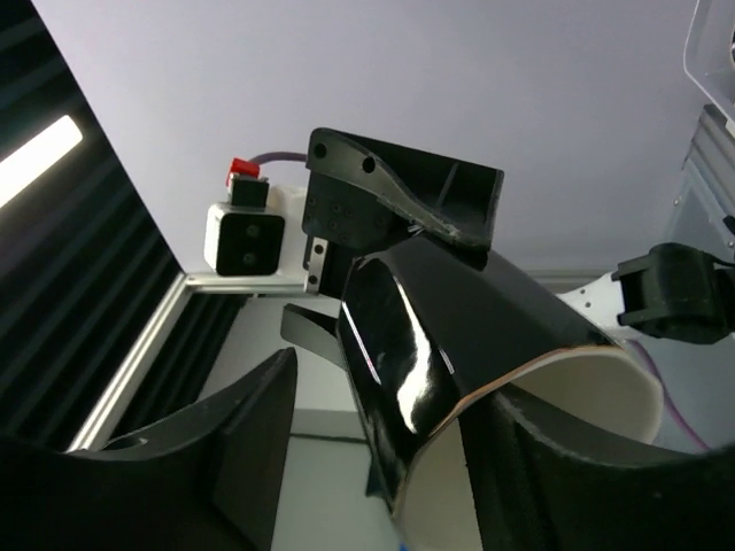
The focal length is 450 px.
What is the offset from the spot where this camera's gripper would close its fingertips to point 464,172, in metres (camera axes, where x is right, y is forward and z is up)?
(0.042, 0.062, 0.069)

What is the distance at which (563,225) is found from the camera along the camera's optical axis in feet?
2.454

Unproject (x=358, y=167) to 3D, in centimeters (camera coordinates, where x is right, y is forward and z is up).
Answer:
(-0.8, 21.6, 5.5)

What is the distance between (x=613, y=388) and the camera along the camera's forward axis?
5.09 inches

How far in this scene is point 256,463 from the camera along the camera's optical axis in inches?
3.56

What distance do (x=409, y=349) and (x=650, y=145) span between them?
2.164 feet

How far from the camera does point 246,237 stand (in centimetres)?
27.0

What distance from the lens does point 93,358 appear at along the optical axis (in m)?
2.437

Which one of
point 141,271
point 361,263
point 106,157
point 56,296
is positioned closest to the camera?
point 361,263

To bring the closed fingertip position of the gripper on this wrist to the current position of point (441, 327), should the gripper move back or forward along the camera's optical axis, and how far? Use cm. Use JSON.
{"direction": "back", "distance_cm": 2.6}

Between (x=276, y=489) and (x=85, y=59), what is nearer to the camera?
(x=276, y=489)

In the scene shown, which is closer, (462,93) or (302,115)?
(462,93)

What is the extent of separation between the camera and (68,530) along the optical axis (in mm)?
42

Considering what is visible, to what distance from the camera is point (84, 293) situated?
2.331 meters

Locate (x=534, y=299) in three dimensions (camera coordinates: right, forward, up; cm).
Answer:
(4.7, 13.5, -0.5)

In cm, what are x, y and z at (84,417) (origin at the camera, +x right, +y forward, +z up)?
(-157.1, 240.0, -72.4)

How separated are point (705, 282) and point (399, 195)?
1.156 feet

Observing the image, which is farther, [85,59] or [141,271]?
[141,271]

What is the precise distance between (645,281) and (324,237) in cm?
32.5

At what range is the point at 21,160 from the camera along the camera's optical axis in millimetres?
1785

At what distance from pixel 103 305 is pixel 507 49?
2.545 meters

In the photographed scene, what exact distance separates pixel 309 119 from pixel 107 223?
90.17 inches

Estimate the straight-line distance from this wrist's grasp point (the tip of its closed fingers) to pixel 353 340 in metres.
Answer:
0.013

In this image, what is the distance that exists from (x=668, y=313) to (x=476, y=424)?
373 mm

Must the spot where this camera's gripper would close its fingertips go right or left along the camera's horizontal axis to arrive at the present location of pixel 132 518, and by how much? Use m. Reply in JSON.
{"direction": "left", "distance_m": 0.027}

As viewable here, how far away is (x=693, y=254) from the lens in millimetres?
412

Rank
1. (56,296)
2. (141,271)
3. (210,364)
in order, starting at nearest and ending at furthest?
(56,296) → (141,271) → (210,364)
